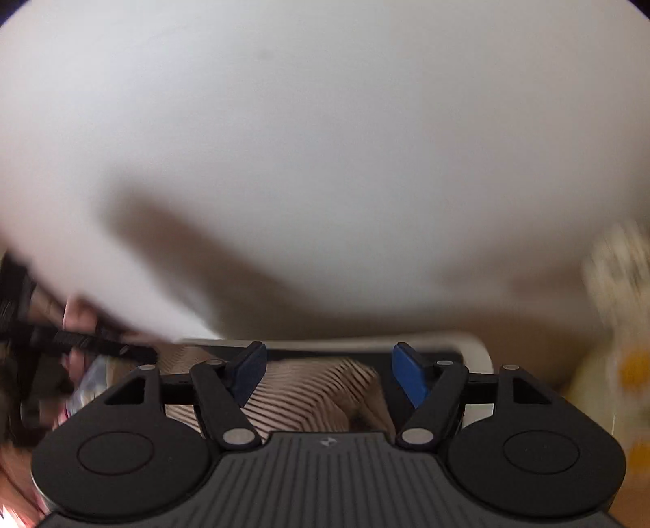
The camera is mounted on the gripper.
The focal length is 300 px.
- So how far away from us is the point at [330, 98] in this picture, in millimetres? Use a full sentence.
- The point at [330, 98] has a depth from the camera of 128 mm.
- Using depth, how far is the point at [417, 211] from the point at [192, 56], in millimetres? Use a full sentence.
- The estimated distance from the point at [192, 56] to the point at [417, 211] is 156 mm.
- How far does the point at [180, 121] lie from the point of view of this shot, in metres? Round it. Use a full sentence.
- The point at [180, 121] is at a depth of 0.15 m.
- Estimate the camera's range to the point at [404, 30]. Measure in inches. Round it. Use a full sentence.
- Looking through the camera, the point at [404, 30] is about 4 in away.
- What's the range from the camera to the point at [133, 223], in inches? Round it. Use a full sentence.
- The estimated depth of the point at [133, 223] from the camera is 10 in.
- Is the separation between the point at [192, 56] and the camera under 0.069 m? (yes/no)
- no
